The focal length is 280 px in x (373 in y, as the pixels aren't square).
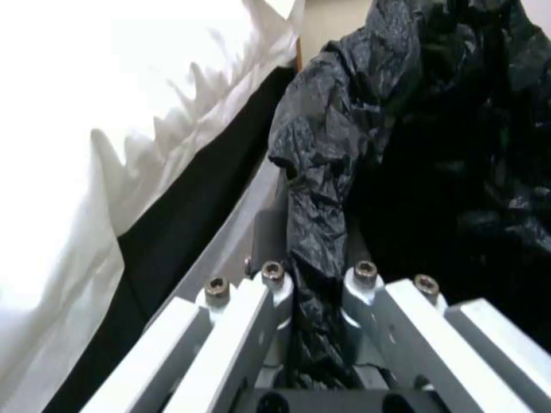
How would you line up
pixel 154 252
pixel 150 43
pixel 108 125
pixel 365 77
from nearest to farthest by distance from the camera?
1. pixel 365 77
2. pixel 108 125
3. pixel 150 43
4. pixel 154 252

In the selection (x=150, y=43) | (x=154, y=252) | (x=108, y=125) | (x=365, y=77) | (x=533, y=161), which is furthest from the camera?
(x=154, y=252)

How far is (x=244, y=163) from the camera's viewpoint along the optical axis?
2.012 feet

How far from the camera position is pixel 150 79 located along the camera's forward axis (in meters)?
0.292

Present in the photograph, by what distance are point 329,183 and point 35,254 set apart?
195mm

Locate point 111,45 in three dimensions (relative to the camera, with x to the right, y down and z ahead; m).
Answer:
(-0.148, -0.110, 0.252)

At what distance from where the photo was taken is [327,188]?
11.0 centimetres

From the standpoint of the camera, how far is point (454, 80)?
151mm

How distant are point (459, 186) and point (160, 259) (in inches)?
14.35

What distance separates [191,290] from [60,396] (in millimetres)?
191

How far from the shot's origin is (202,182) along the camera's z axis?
471mm

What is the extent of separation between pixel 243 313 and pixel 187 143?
0.339 metres

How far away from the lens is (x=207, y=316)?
0.290ft

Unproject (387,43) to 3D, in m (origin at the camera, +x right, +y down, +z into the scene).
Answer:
(0.055, -0.059, 0.135)

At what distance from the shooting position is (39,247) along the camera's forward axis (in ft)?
0.602

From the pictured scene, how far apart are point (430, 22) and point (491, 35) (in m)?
0.038

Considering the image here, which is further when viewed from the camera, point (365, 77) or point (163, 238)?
point (163, 238)

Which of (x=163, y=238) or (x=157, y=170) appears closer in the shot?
(x=157, y=170)

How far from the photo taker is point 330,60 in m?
0.136

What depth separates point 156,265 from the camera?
1.298 feet

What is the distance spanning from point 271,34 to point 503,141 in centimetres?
51.3

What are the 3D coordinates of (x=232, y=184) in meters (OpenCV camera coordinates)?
(-0.085, -0.033, 0.561)
